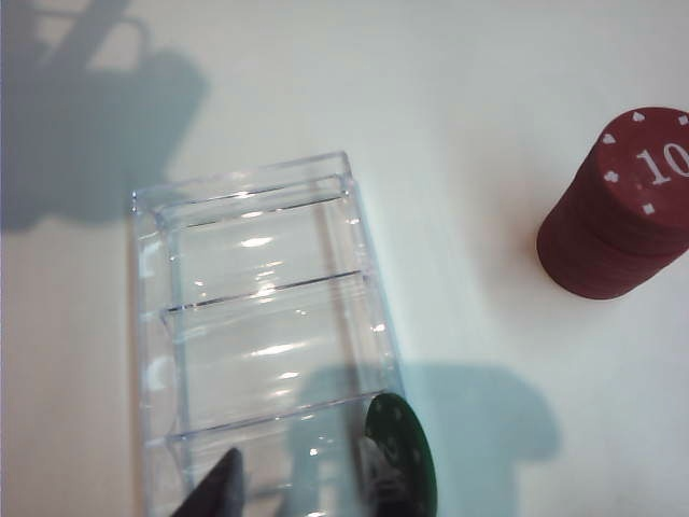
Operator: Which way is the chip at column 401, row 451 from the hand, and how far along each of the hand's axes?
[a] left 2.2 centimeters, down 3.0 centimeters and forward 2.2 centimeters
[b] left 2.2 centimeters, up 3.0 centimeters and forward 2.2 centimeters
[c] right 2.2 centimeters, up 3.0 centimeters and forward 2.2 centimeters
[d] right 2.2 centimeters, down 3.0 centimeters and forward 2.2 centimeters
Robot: [d] right 2.2 centimeters, down 3.0 centimeters and forward 2.2 centimeters
